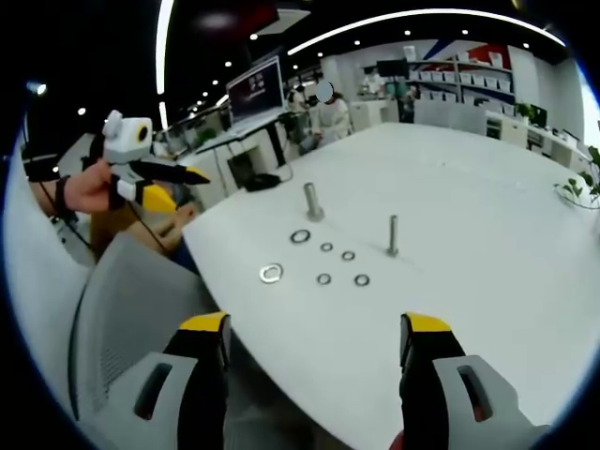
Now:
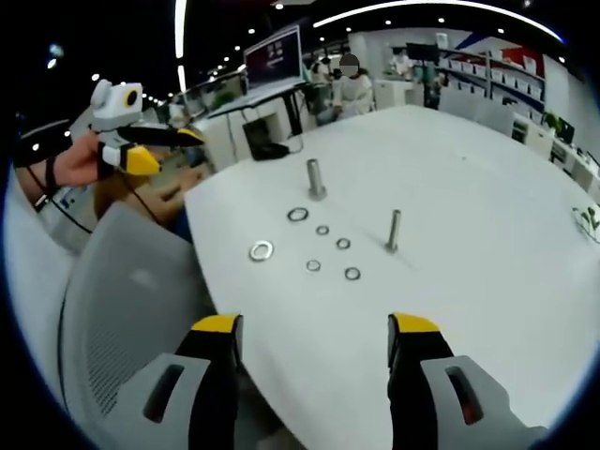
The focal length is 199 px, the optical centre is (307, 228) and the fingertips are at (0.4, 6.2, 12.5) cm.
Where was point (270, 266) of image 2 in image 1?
[282, 286]
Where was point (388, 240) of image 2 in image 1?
[389, 246]
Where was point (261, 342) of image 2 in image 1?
[282, 355]
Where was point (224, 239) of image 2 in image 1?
[232, 267]
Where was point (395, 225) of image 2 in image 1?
[393, 230]
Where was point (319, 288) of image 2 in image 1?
[331, 299]
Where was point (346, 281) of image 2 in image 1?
[356, 287]
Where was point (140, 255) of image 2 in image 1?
[151, 284]
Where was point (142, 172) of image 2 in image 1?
[156, 209]
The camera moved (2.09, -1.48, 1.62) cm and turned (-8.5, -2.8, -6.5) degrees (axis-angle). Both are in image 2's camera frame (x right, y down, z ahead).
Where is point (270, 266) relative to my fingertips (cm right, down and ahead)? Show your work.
Match in image 1: (282, 286)
Lens distortion: small
Without the rotation = (282, 286) rotated by (8.5, 2.8, 6.5) degrees = (288, 252)
Disparity in x = 288 − 270 = 18 px
Pixels from centre = 288 − 307 = -19 px
Depth = (focal length × move right − pixels from centre × move ahead) / disparity = (199 × 2.09 − (-19) × 1.62) / 18 = (415.91 − (-30.78)) / 18 = 446.69 / 18 = 24.8 cm
Right of the camera = (x − centre x) × depth / focal length = (270 − 307) × 24.8 / 199 = -4.6 cm
Down from the camera = (y − centre y) × depth / focal length = (266 − 228) × 24.8 / 199 = 4.7 cm
Offset = (right, down, depth) − fingertips = (-4.6, 4.7, 24.8) − (0.4, 6.2, 12.5) = (-5.0, -1.5, 12.3) cm
Would the fingertips close on that exact spot? no
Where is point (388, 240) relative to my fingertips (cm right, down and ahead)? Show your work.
Match in image 1: (389, 246)
Lens distortion: too large to triangulate
Depth by eye ≈ 22.0 cm
Right of the camera ≈ 9.6 cm
Down from the camera ≈ 1.4 cm
Offset = (right, down, depth) − fingertips = (9.6, 1.4, 22.0) − (0.4, 6.2, 12.5) = (9.2, -4.8, 9.5) cm
Would the fingertips close on that exact spot? no
